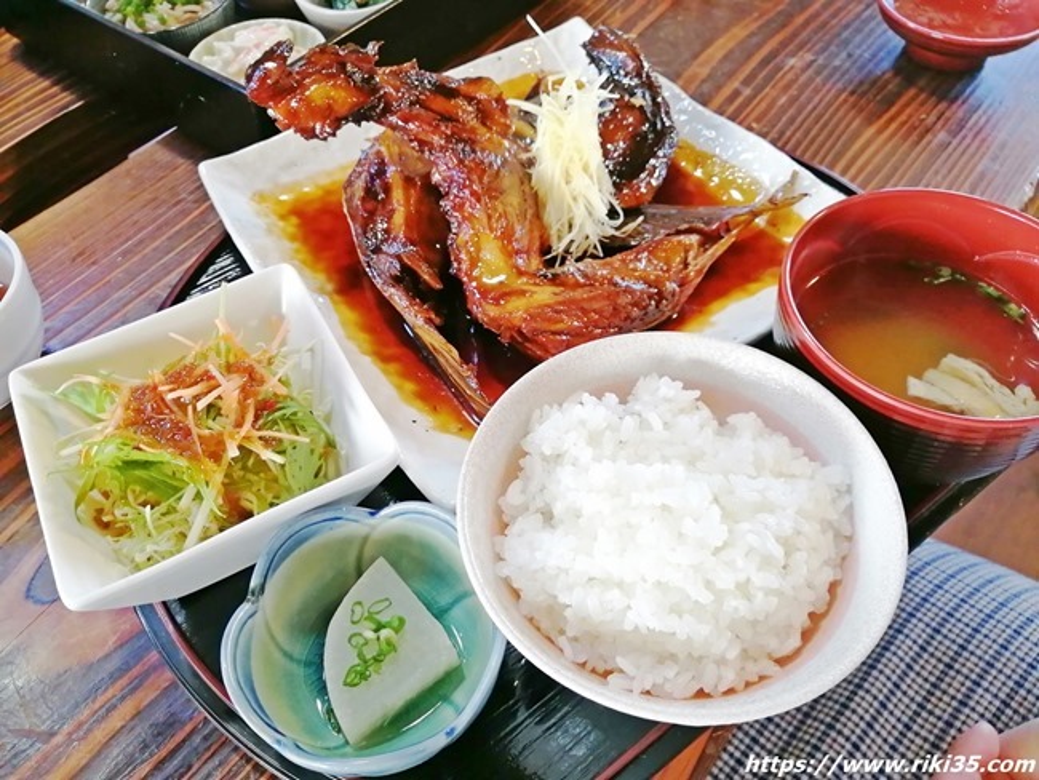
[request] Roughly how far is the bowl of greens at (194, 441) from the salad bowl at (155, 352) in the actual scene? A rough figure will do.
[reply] Approx. 0.04m
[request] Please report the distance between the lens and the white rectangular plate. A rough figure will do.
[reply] Approx. 0.50m
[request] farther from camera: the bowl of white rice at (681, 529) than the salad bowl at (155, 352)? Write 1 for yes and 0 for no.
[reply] 0
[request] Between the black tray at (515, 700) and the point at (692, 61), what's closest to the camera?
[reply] The black tray at (515, 700)
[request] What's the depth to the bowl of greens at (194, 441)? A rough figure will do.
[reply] Approx. 0.38m
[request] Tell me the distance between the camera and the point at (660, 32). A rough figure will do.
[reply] Approx. 0.58m
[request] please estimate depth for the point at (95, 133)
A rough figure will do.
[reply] Approx. 0.56m
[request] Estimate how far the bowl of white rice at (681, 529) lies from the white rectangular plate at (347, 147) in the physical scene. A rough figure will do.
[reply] Approx. 0.23m
